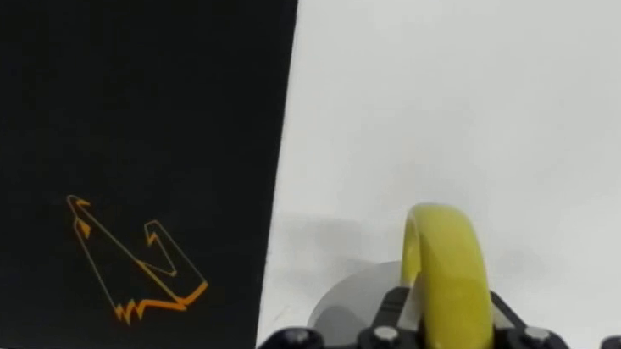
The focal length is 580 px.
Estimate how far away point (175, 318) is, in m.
0.259
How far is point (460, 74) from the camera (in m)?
0.202
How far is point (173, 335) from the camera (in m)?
0.263
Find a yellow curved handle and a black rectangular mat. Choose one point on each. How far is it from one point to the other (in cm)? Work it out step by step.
Yellow curved handle: at (447, 243), depth ≈ 15.1 cm
Black rectangular mat: at (30, 102), depth ≈ 20.9 cm
Offset across the image ≈ 14.7 cm
Depth offset = 20.9 - 15.1 = 5.8 cm
Straight-line distance = sqrt(offset across the image^2 + depth offset^2) = sqrt(14.7^2 + 5.8^2) = 15.8 cm
